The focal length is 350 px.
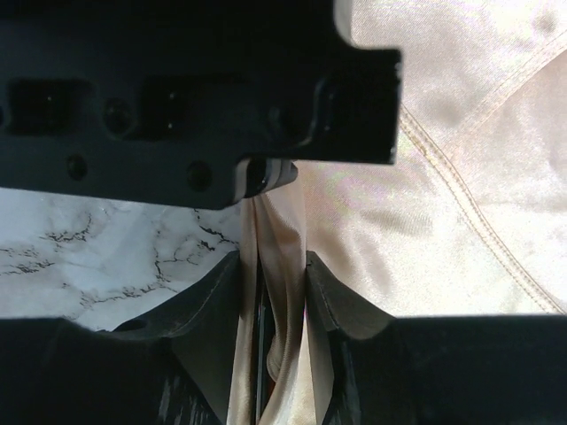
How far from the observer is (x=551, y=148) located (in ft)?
0.545

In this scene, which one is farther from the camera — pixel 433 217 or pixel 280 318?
pixel 433 217

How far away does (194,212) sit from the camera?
5.70 inches

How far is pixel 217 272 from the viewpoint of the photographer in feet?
0.383

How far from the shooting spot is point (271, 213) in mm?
136

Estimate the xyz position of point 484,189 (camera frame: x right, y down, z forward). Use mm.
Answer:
(95, -12, 166)

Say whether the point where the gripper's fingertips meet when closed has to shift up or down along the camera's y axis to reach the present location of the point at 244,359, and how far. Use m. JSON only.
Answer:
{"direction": "down", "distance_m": 0.040}

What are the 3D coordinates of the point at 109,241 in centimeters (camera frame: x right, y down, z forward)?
(-7.2, 1.1, 14.1)

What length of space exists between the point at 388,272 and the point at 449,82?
9.0 centimetres

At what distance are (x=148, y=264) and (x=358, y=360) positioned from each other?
123mm

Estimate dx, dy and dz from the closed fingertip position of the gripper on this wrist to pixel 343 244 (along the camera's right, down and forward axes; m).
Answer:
(0.033, -0.006, 0.012)

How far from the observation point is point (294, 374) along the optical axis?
140 mm

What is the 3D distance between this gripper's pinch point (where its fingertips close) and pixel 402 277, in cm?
6.9

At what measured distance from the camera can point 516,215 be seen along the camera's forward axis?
0.570 ft

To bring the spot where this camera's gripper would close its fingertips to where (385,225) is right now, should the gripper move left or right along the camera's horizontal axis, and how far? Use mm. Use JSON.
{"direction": "right", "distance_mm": 53}

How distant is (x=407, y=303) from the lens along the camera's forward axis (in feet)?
0.584

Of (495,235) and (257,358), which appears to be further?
(495,235)

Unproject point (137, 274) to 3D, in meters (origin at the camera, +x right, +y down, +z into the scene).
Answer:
(-0.063, 0.026, 0.148)

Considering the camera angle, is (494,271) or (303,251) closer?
(303,251)

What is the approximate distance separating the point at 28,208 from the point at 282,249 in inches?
3.89

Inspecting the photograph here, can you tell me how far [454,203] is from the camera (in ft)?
0.542

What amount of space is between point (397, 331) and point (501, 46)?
162mm

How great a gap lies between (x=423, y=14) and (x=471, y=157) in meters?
0.066

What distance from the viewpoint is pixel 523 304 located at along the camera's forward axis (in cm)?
19.3

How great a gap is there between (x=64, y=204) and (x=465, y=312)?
0.199 m
